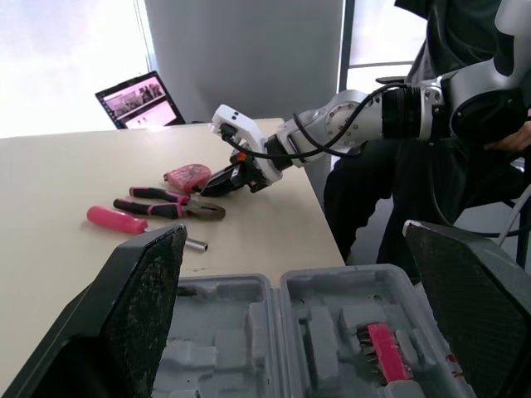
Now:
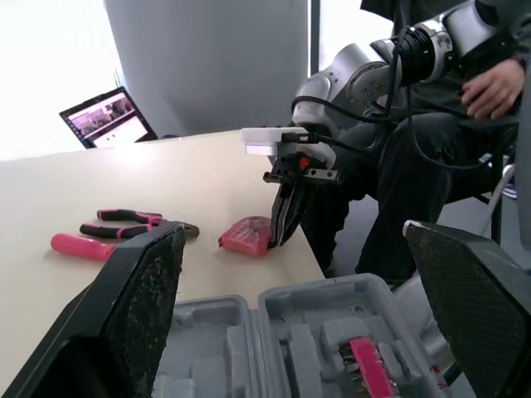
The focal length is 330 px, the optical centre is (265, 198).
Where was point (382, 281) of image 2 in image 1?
[403, 272]
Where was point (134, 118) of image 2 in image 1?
[165, 102]
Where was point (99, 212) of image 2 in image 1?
[131, 189]
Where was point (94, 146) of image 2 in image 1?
[125, 127]
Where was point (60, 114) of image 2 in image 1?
[96, 94]
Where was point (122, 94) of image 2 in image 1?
[154, 79]
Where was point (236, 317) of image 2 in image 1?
[259, 294]
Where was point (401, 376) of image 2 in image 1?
[416, 362]
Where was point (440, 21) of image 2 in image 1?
moved
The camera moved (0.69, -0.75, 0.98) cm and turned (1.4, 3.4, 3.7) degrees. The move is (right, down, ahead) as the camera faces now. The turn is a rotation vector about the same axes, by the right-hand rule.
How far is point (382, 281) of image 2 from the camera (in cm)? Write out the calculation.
In image 1: (403, 272)
Lens distortion: small
With the camera's turn undone = (403, 272) rotated by (-1.4, -3.4, -3.7) degrees = (386, 270)
Parallax in y = 270 - 281 = -11 px
Pixels from centre = 270 - 198 = 72 px
Depth = (focal length · move down - pixels from centre · move ahead) / parallax = (330 · (-0.75) - 72 · 0.98) / (-11) = (-247.5 - 70.56) / (-11) = -318.06 / (-11) = 28.9 cm
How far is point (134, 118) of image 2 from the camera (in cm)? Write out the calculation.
In image 1: (165, 102)
Lens distortion: small
With the camera's turn undone = (165, 102) rotated by (-1.4, -3.4, -3.7) degrees = (138, 116)
Parallax in x = 138 - 134 = 4 px, too small to triangulate
Depth by eye ≈ 103.1 cm
